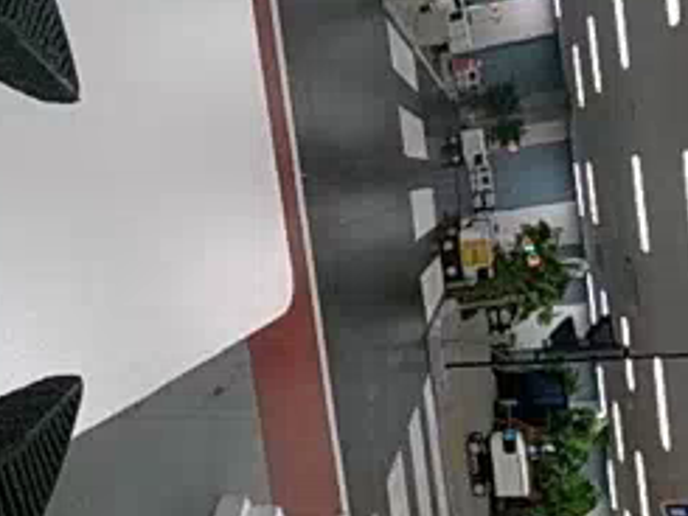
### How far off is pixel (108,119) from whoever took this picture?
approximately 0.37 meters

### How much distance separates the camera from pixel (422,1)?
approximately 6.92 meters

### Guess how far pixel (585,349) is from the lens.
approximately 6.51 meters

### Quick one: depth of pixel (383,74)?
approximately 6.05 meters

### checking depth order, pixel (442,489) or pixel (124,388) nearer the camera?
pixel (124,388)

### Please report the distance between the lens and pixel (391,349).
approximately 4.95 meters

